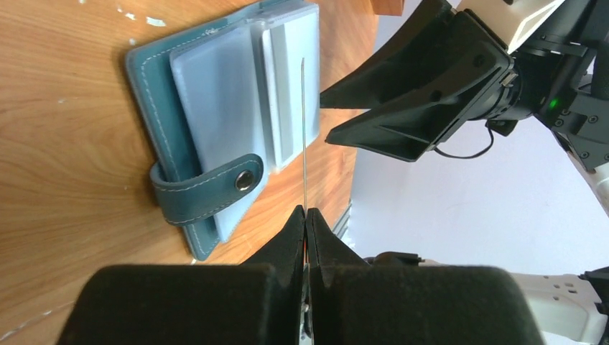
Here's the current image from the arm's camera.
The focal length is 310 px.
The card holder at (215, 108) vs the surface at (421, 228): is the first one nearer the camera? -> Yes
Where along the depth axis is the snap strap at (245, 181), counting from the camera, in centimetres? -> 12.5 cm
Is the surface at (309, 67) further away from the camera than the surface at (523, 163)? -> No
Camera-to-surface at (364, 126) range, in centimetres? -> 23.1 cm
